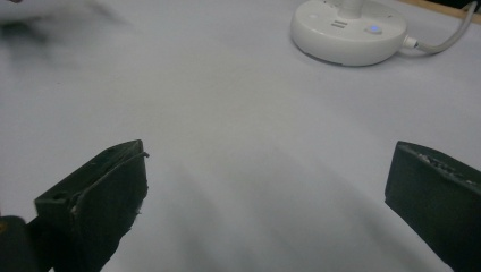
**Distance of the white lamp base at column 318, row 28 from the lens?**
9.6 in

